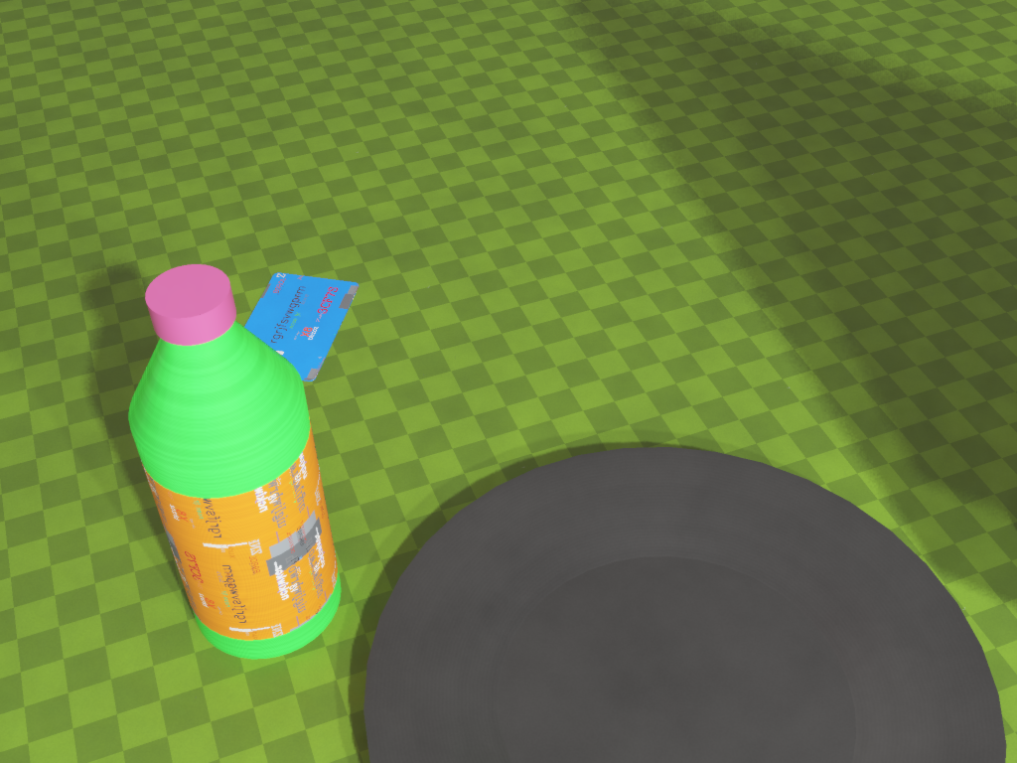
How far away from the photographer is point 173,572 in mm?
569

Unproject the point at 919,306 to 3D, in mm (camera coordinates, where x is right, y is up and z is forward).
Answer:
(239, 44, 698)

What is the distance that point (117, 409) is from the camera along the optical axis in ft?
2.123

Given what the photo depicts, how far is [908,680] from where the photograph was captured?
1.669 feet

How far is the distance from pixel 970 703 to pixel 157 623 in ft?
1.167

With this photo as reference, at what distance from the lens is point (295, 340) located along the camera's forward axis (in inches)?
26.92

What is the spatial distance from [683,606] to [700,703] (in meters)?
0.050

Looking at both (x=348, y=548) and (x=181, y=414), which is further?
(x=348, y=548)

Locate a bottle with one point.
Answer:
[233, 471]

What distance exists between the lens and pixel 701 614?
542 mm

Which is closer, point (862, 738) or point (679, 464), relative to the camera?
point (862, 738)

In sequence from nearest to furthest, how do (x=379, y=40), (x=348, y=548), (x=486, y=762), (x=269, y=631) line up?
1. (x=486, y=762)
2. (x=269, y=631)
3. (x=348, y=548)
4. (x=379, y=40)

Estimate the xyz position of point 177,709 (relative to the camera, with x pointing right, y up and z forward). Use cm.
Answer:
(-14.3, -14.1, 51.6)

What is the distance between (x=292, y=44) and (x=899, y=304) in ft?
1.663

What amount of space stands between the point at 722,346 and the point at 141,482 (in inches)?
12.69

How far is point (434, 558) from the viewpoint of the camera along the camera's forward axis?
0.549 meters

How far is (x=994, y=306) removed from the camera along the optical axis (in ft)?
2.286

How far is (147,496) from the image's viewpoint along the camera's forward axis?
23.74 inches
